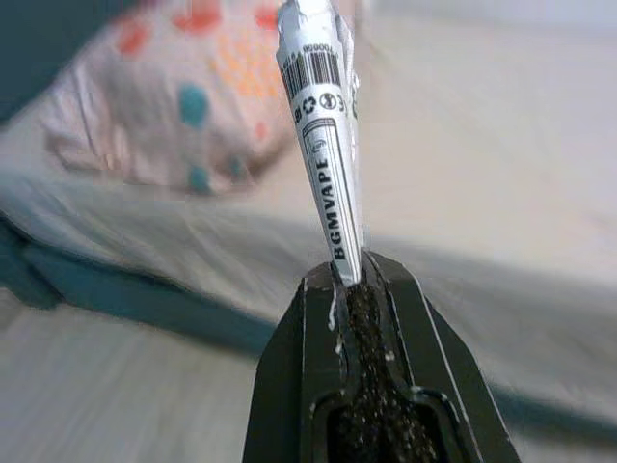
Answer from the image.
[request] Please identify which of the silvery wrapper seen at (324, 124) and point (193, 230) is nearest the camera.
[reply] The silvery wrapper seen at (324, 124)
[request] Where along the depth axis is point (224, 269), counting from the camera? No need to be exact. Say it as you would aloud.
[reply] Fifty-eight centimetres
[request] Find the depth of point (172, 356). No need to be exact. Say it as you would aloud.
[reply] Eighty-six centimetres
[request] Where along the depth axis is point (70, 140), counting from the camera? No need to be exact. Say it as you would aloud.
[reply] Fifty-seven centimetres
